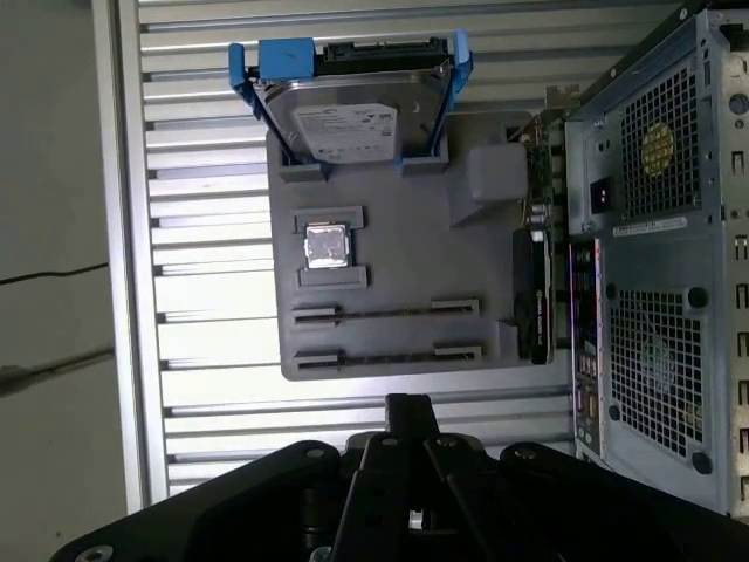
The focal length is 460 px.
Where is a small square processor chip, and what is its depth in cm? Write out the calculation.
Location: (325, 246)
Edge pixels: (304, 245), (349, 245)
Span in pixels = 349 - 304 = 45 px
Actual span ~ 3.4 cm
Depth = focal length * actual span / span in pixels = 460 * 3.4 / 45 = 34.8 cm
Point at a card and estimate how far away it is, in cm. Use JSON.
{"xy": [533, 299], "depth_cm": 30.4}
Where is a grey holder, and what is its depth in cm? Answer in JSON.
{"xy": [398, 234], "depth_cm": 36.9}
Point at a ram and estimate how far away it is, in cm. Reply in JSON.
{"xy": [386, 312], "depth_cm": 37.0}
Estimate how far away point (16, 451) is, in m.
1.117
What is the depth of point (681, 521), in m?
0.082
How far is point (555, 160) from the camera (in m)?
0.375
